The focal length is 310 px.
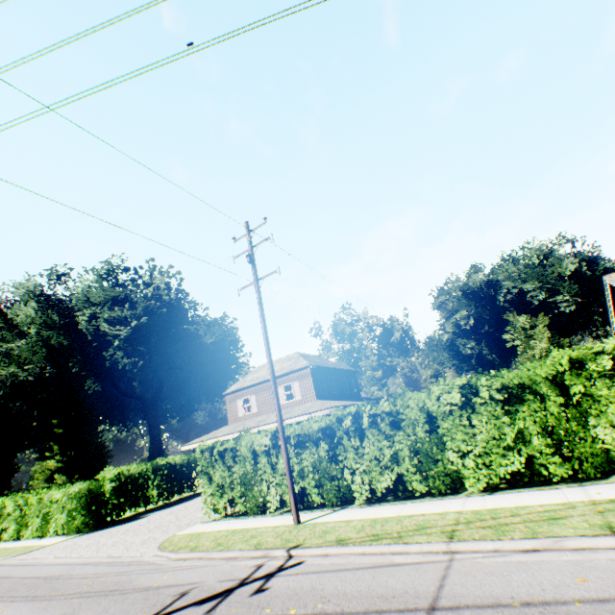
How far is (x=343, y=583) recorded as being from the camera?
577 cm

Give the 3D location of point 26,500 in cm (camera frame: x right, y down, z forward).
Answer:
(-1954, 1339, 2138)

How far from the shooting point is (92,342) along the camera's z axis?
46.2m

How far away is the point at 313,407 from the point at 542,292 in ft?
168

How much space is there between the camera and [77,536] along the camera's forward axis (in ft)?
57.7

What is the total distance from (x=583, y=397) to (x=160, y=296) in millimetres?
54116

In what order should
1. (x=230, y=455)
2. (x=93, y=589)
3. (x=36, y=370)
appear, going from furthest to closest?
(x=36, y=370) > (x=230, y=455) > (x=93, y=589)

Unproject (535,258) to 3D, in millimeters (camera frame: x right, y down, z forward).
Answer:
(41516, -8828, 55938)

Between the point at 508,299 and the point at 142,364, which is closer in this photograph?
the point at 142,364

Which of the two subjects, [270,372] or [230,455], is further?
[230,455]

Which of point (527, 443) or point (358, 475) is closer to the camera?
point (527, 443)

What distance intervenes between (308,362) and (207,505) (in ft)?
49.2

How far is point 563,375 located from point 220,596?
1041cm

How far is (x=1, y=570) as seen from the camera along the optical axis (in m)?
13.5

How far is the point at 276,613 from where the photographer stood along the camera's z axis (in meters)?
5.29

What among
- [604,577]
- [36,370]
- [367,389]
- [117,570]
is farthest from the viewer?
[367,389]

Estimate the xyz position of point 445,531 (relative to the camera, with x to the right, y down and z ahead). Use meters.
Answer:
(3.02, 4.91, 6.73)

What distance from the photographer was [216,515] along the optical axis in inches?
579

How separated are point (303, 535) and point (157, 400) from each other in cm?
5136

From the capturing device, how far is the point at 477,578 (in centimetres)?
500

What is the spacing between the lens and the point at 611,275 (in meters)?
19.8

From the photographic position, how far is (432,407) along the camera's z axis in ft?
32.2

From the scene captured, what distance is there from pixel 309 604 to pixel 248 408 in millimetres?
28452
